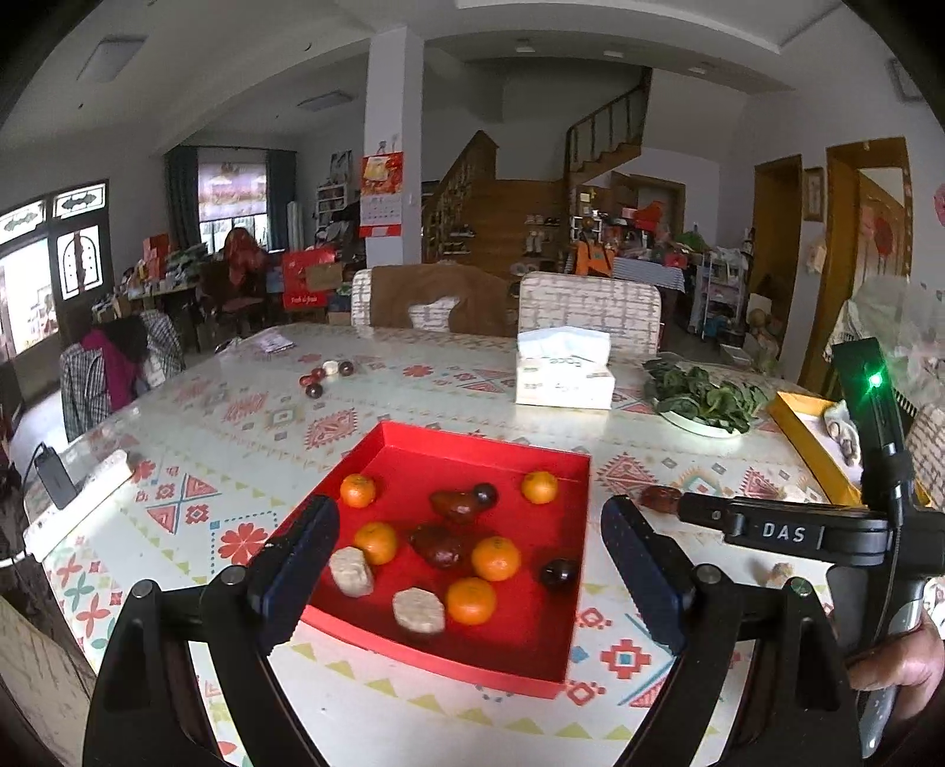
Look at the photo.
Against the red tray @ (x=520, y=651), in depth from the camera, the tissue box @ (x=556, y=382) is farther.
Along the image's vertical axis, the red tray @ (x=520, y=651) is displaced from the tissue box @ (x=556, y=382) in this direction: down.
